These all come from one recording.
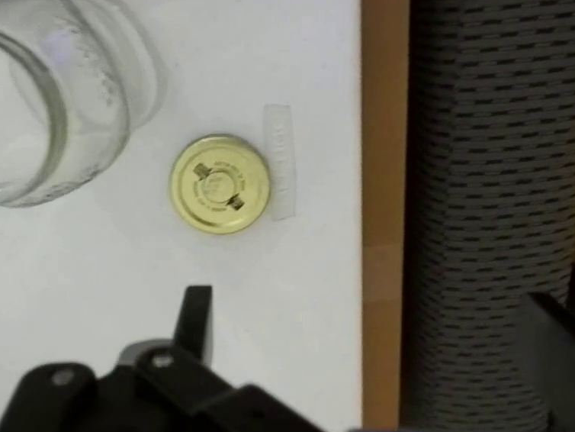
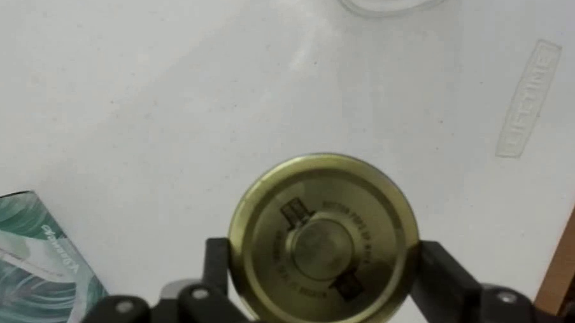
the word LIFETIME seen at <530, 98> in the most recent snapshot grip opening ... 2.1cm
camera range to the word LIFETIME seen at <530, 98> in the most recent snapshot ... 30.9cm
